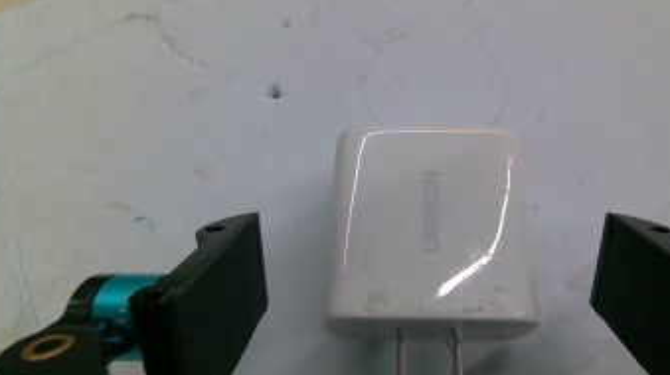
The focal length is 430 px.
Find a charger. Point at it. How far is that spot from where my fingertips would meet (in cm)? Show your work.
Where the fingertips would meet: pixel (428, 261), depth ≈ 11.4 cm
Charger: pixel (433, 277), depth ≈ 8.9 cm
Forward = object depth − fingertip depth = 8.9 − 11.4 = -2.5 cm
Right of the fingertips ≈ -0.1 cm
Down from the fingertips ≈ 0.2 cm
Total distance = √(forward² + right² + down²) = √((-2.5)² + (-0.1)² + 0.2²) = 2.5 cm
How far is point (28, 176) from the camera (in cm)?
13.3
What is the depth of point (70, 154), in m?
0.136
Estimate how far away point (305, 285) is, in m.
0.118
